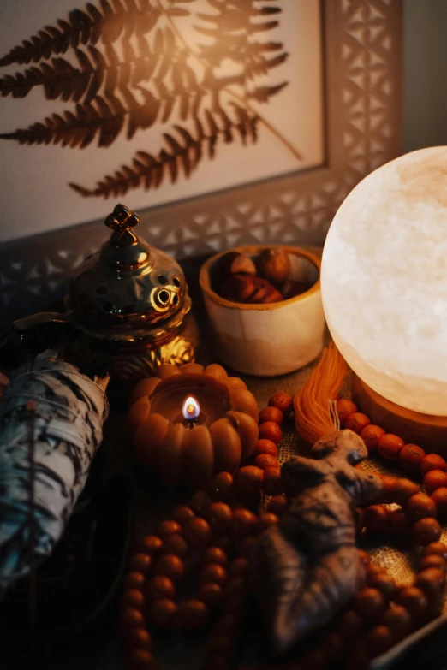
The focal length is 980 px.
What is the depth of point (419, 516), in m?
0.486
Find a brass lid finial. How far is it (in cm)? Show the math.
Position in the image: (122, 225)
Edge pixels: (120, 204), (123, 246)
Size in pixels = sqrt((123 - 120)^2 + (246 - 204)^2) = 42 px
True size: about 2.3 cm
Depth = focal length * true size / size in pixels = 980 * 2.3 / 42 = 53.7 cm
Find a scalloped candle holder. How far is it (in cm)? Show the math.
Position in the image: (198, 438)
Edge pixels: (131, 431), (258, 414)
Size in pixels = sqrt((258 - 131)^2 + (431 - 414)^2) = 128 px
True size: about 6.7 cm
Depth = focal length * true size / size in pixels = 980 * 6.7 / 128 = 51.3 cm
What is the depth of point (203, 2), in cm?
57.5
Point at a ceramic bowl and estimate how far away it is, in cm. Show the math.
Position in the image: (266, 323)
Edge pixels: (213, 337), (319, 301)
Size in pixels = sqrt((319 - 213)^2 + (337 - 301)^2) = 112 px
True size: about 6.6 cm
Depth = focal length * true size / size in pixels = 980 * 6.6 / 112 = 57.8 cm
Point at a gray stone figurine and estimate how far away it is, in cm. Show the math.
Position in the image: (313, 540)
Edge pixels: (279, 651), (346, 430)
Size in pixels = sqrt((346 - 279)^2 + (651 - 430)^2) = 231 px
True size: about 10.6 cm
Depth = focal length * true size / size in pixels = 980 * 10.6 / 231 = 45.0 cm
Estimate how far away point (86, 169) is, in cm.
59.6
